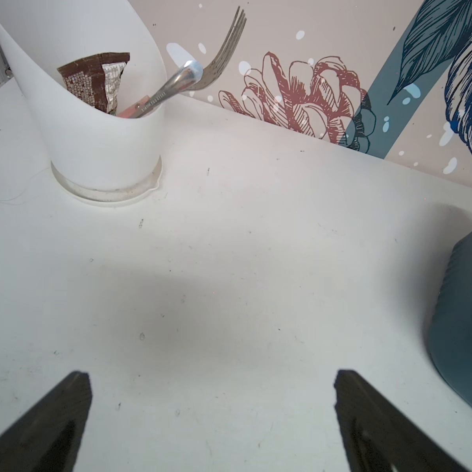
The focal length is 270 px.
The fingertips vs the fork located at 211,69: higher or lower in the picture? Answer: lower
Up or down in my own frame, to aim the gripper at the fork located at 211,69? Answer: up
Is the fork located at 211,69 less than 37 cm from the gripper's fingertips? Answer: yes
